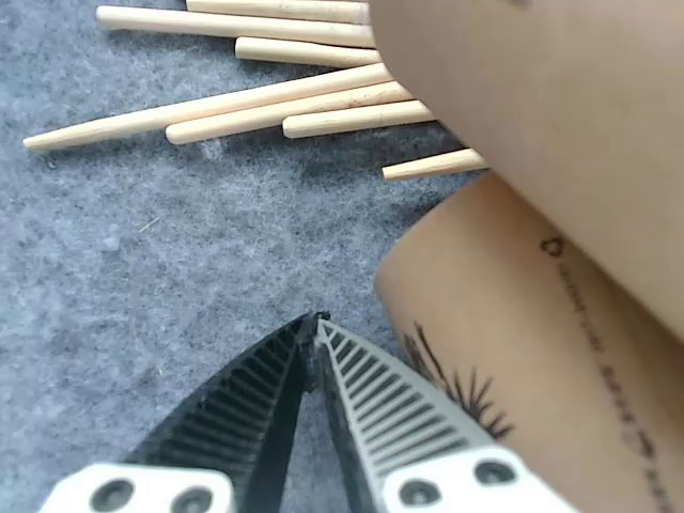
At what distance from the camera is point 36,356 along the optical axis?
133 millimetres

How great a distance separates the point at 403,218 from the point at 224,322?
2.23 inches

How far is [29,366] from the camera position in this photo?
133 mm

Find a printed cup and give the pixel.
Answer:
[534,354]

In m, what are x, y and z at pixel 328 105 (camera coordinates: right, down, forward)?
(-0.003, -0.040, 0.128)

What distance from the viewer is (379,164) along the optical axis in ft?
0.442

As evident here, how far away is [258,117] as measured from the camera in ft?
0.423

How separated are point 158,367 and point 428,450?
3.20 inches

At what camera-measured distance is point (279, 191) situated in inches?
5.30

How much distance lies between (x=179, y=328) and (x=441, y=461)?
0.083 metres

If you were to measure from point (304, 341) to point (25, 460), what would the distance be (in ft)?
0.278

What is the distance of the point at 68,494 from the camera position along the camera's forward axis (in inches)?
2.79

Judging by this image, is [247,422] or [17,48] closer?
[247,422]

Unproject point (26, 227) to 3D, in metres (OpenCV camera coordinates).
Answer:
(-0.088, -0.008, 0.136)

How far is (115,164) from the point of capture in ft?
0.448

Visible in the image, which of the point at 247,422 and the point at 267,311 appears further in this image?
the point at 267,311

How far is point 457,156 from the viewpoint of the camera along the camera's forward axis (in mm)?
126
